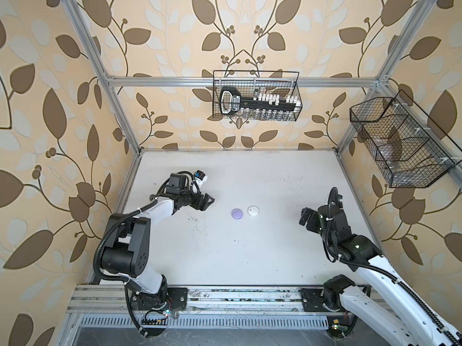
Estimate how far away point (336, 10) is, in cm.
74.7
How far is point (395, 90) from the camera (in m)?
0.86
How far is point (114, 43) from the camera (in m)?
0.84
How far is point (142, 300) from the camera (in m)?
0.69
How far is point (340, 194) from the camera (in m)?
0.69
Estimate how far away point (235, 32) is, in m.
0.80
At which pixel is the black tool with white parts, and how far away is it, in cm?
(232, 101), 84.7 cm
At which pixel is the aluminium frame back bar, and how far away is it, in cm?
(110, 81), 93.2 cm
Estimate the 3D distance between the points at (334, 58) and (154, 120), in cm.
87.6
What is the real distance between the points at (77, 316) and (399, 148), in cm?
129.6
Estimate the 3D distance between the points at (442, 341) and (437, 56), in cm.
81.7
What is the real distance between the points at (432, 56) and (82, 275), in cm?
148.2
